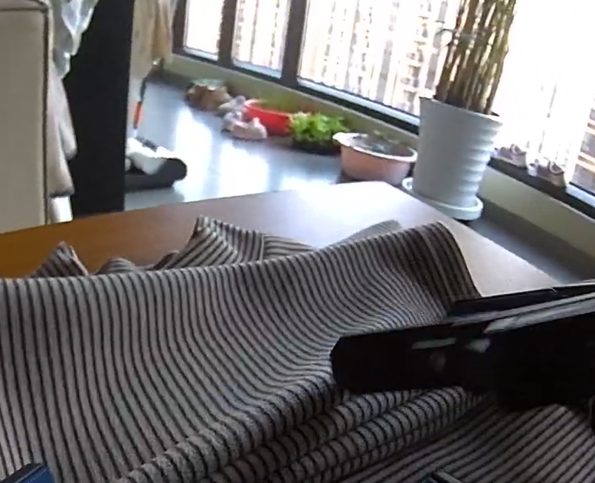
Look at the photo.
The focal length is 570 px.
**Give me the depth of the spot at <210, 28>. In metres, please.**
3.763m

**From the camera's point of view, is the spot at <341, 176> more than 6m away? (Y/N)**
N

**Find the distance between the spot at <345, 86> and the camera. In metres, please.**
2.919m

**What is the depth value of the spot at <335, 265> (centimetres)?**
25.3cm

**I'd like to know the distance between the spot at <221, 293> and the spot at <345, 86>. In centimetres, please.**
284.4cm

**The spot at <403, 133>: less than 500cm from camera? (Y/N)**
Y

